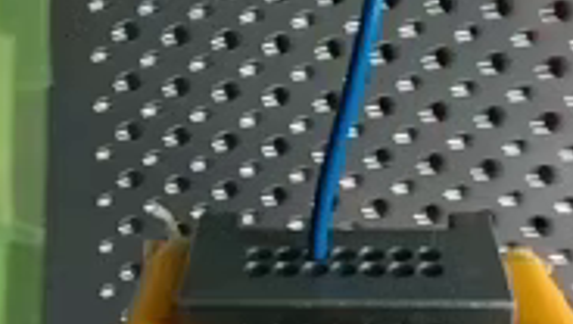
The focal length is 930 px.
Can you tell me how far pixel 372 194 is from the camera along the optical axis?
1.167 feet

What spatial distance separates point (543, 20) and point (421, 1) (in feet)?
0.141

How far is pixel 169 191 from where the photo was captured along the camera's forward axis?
377mm

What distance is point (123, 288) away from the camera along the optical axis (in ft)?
1.292

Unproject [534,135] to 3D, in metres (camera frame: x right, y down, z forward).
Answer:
(0.089, -0.010, 0.334)

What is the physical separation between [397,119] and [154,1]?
10.2cm

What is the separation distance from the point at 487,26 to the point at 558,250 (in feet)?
0.292

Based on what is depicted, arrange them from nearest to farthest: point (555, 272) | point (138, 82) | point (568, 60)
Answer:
point (568, 60) < point (555, 272) < point (138, 82)

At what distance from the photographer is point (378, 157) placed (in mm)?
356

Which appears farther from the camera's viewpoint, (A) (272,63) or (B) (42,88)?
(B) (42,88)

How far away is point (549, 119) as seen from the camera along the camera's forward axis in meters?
0.335

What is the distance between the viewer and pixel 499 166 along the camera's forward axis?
341 mm

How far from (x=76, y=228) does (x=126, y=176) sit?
0.108 feet

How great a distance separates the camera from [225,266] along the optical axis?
5.08 inches

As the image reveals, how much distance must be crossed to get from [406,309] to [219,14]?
245mm

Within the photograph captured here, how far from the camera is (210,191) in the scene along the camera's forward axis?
1.222 ft

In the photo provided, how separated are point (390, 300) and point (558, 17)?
22.9 centimetres

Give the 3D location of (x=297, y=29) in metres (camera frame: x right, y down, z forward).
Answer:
(0.004, -0.049, 0.345)

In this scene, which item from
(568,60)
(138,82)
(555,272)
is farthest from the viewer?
(138,82)

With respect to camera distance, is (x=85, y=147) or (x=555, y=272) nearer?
(x=555, y=272)

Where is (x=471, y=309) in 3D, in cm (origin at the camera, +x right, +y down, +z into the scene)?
(2.4, 1.9, 12.0)

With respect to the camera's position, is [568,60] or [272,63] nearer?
[568,60]

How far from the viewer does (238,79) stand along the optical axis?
35.6 centimetres
